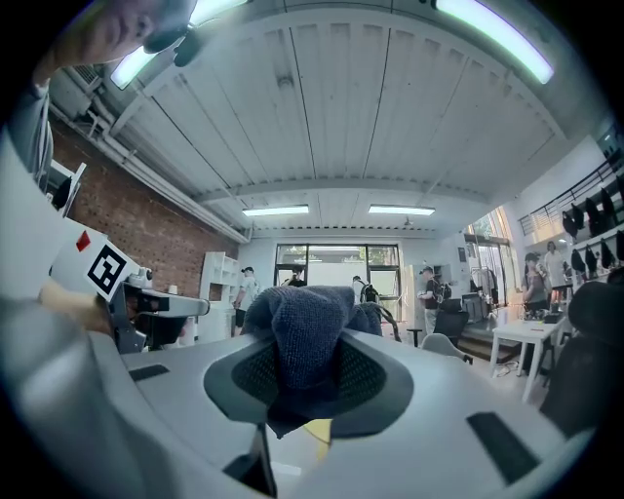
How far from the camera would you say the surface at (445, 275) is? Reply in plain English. The estimated depth of the surface at (445, 275) from the camera is 2.9 metres.
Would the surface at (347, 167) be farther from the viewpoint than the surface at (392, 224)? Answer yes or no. no
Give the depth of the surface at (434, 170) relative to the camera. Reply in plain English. The estimated depth of the surface at (434, 170) from the camera is 1.7 metres.
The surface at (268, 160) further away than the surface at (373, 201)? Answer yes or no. no
